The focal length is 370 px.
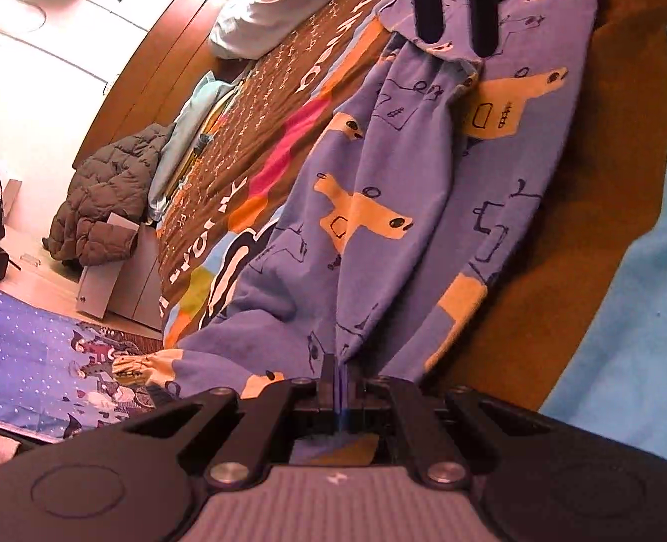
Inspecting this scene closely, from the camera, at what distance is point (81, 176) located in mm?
1439

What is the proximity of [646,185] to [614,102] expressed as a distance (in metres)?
0.044

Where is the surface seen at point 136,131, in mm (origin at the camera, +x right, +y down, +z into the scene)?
(-982, -699, 1567)

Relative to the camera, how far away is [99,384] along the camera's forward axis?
32.99 inches

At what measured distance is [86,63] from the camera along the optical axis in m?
1.403

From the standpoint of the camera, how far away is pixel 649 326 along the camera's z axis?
69 millimetres

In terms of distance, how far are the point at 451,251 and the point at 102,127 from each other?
1959 millimetres

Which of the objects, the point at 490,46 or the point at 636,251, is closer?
the point at 636,251

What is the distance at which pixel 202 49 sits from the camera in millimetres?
1553

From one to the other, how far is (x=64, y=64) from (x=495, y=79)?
7.108 feet

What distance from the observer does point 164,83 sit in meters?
1.547

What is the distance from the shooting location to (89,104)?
4.892 ft

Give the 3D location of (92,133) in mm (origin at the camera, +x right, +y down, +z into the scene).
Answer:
(-1224, -702, 1495)

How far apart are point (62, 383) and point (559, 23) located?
1128 millimetres

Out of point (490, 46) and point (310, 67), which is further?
point (310, 67)

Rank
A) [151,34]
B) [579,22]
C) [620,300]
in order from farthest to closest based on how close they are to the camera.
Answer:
[151,34] → [579,22] → [620,300]

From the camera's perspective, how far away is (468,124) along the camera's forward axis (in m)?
0.170

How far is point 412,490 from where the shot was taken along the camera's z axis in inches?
2.11

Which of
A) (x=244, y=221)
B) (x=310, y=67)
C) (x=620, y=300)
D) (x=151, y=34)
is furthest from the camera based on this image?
(x=151, y=34)

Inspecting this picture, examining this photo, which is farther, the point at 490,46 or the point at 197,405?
the point at 490,46

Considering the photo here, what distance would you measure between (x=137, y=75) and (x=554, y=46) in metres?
1.958

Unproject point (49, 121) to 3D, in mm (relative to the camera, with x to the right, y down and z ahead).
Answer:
(-1504, -794, 1410)

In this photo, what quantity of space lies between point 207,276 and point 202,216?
235 mm
